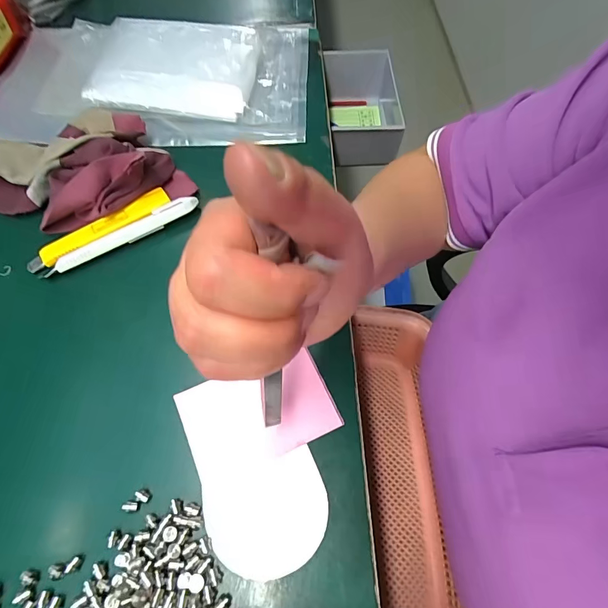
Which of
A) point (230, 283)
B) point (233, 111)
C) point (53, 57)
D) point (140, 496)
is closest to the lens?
point (230, 283)

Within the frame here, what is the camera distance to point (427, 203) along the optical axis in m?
0.275

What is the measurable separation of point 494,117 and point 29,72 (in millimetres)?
498

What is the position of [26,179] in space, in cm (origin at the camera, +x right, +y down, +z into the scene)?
(-24.8, -11.1, 34.2)

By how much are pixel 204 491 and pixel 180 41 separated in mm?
430

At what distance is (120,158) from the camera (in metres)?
0.332

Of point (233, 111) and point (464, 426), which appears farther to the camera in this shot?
point (233, 111)

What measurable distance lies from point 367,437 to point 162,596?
0.230 metres

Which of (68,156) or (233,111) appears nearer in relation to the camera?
(68,156)

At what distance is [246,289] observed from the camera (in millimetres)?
117

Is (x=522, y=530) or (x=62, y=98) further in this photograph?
(x=62, y=98)

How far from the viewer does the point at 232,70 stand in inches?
15.72

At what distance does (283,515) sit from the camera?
23.7cm

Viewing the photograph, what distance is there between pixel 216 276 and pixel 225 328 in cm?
1.8

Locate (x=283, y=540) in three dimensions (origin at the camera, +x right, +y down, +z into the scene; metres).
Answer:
(-0.013, 0.142, 0.230)

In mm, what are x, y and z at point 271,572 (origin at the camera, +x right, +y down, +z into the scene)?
(-19, 156, 223)

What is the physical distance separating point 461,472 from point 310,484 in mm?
91

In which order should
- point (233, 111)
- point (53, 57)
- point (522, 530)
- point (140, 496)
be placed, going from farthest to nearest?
point (53, 57)
point (233, 111)
point (140, 496)
point (522, 530)

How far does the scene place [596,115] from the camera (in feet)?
0.619

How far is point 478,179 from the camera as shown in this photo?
0.262 meters

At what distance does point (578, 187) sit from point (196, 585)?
0.971 feet

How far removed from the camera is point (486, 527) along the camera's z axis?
20.2 cm

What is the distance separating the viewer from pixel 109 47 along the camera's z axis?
1.369 feet
